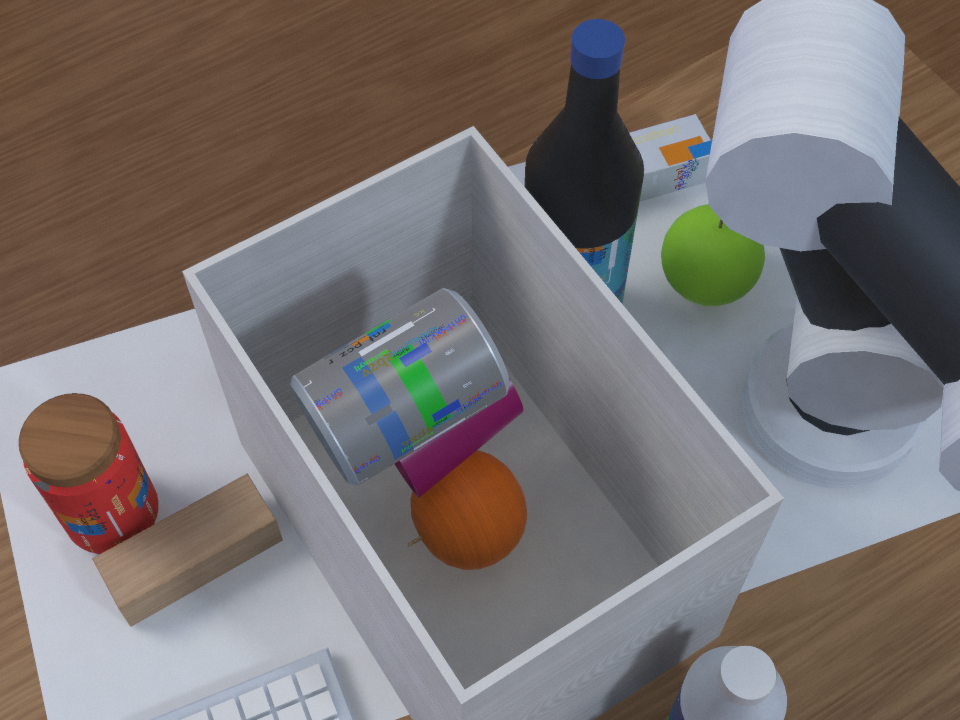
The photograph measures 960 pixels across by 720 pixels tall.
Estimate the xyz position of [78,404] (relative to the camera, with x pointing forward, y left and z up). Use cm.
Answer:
(83.8, 25.2, -2.8)

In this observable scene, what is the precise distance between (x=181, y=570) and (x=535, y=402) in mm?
276

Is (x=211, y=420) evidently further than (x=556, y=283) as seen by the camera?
Yes

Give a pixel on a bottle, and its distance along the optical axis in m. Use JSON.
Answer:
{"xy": [731, 687], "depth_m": 0.723}

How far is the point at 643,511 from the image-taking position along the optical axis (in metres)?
0.88

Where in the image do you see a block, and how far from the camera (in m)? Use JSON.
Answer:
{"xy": [188, 549], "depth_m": 0.880}

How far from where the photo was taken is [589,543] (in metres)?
0.92

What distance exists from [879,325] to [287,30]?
4.691 feet

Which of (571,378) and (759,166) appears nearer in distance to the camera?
(759,166)

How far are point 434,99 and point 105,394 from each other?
3.589ft

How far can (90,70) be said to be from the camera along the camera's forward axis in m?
2.00

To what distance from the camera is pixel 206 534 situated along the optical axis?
0.89 m

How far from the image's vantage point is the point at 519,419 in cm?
96.6

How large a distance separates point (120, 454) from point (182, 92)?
4.089ft

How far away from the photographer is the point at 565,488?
93.8cm

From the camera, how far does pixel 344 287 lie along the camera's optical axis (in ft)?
2.86

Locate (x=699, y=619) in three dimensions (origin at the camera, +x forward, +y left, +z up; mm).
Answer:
(809, -133, -157)

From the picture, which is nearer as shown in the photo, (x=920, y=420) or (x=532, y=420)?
(x=920, y=420)

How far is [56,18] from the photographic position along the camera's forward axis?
2.06m
